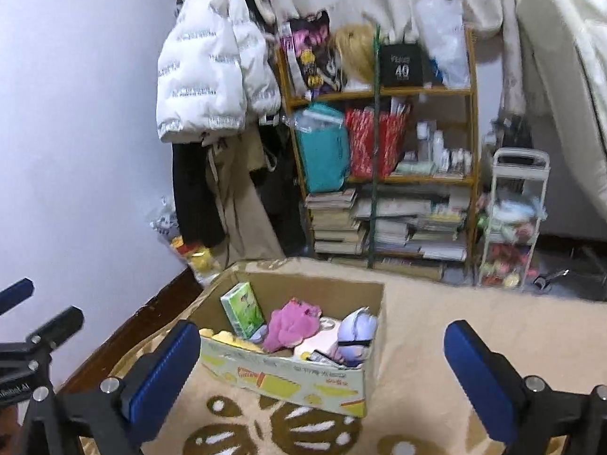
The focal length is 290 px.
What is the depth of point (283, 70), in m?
0.929
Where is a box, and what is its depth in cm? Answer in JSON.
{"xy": [306, 383], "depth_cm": 29.5}
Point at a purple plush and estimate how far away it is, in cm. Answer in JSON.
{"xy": [293, 322], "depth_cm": 36.4}
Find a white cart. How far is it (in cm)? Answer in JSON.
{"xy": [536, 171], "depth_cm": 67.5}
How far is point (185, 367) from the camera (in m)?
0.088
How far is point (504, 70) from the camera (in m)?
0.828
